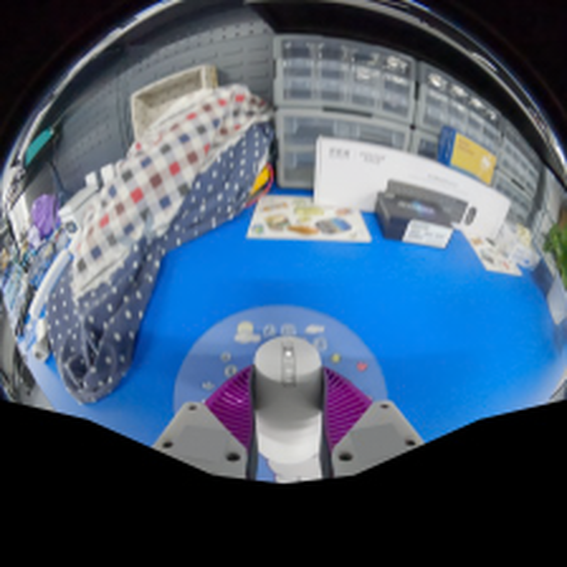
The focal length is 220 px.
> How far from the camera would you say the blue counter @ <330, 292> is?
Roughly 28.1cm
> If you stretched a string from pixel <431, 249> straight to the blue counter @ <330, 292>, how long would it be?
Roughly 23.5cm
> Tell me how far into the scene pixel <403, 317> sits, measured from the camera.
Roughly 25.1cm
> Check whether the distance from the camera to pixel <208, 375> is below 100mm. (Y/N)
N
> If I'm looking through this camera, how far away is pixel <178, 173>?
Roughly 28.6cm
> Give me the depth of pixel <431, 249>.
Roughly 34.2cm
